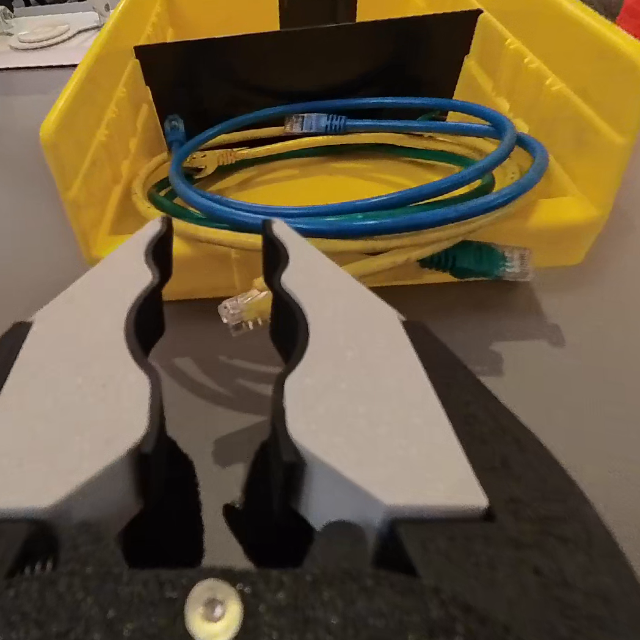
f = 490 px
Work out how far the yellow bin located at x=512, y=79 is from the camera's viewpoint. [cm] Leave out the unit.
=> 25.1
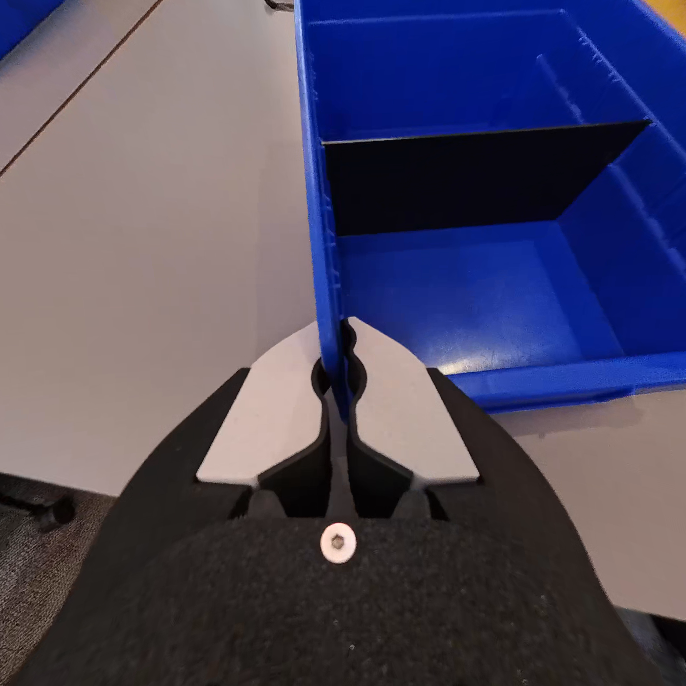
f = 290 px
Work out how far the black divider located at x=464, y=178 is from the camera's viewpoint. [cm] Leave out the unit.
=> 19.5
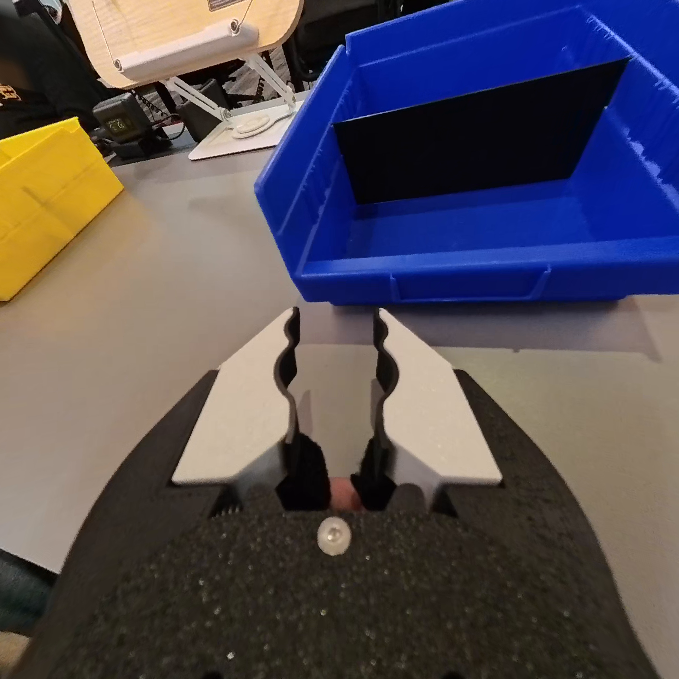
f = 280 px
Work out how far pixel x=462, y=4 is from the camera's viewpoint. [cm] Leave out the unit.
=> 25.8
